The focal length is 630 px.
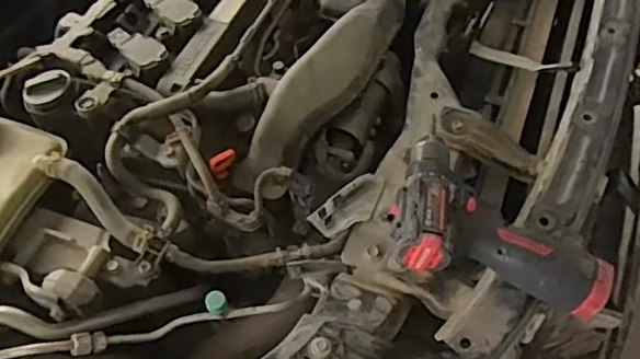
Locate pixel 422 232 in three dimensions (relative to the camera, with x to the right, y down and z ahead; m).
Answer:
(0.092, 0.047, 0.560)

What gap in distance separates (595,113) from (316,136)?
32.7 cm

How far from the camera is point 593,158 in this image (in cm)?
68.7

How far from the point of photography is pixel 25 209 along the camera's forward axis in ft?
2.112

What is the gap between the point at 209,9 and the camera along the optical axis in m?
0.799

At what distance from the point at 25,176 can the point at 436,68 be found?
480 mm

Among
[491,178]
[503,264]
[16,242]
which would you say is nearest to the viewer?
[503,264]

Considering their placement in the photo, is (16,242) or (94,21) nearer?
(16,242)

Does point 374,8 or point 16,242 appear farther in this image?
point 374,8

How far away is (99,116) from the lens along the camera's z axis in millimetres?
698

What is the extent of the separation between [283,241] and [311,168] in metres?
0.089

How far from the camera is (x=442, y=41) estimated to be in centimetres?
80.6

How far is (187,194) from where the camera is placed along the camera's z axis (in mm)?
684

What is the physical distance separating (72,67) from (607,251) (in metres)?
0.894

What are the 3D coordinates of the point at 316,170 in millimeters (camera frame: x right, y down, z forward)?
(-4, -10, 702)

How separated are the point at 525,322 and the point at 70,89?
0.551 metres

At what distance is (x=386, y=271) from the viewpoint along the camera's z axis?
0.601 metres

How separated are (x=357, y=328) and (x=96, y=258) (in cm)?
26.4

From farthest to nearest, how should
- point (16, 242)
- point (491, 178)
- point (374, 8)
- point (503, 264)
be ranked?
1. point (374, 8)
2. point (491, 178)
3. point (16, 242)
4. point (503, 264)

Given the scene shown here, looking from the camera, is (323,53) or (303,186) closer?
(303,186)

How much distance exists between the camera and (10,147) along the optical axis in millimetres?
670

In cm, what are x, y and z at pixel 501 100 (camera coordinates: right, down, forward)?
(23.1, -10.1, 79.9)

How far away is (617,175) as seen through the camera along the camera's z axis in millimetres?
1029
